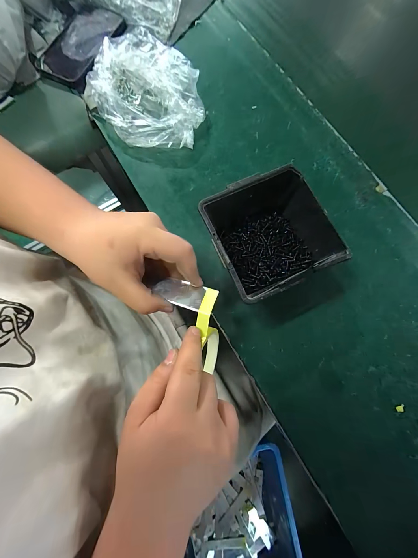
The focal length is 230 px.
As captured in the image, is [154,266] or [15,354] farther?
[154,266]

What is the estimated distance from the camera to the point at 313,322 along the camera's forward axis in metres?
0.274

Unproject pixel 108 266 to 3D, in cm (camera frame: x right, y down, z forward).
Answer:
(-8.7, -1.1, 20.2)

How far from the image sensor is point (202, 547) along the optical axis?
798 millimetres

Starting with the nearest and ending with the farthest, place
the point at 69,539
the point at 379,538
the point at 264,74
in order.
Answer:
the point at 69,539
the point at 379,538
the point at 264,74

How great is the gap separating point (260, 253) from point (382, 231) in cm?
16.2

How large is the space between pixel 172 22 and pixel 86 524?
637 mm

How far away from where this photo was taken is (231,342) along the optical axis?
27.4 centimetres

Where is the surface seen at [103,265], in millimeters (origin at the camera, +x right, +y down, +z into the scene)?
(-92, -12, 205)

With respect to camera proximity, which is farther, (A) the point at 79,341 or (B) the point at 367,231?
(B) the point at 367,231

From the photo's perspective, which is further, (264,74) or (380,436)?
(264,74)

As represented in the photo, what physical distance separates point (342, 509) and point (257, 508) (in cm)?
81.4

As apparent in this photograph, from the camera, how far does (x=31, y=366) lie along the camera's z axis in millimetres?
186

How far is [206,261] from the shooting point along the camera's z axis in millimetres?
290

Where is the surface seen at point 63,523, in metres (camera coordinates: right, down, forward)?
(-0.099, 0.165, 0.158)

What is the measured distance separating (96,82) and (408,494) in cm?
61.0

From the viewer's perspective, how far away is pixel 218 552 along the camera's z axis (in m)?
0.795

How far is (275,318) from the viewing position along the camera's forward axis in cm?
27.5

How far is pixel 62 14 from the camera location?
0.382m

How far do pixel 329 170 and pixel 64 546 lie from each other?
449 millimetres

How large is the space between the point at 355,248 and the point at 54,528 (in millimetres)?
374

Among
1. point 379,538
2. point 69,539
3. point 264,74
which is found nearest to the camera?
point 69,539

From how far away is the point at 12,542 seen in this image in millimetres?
126
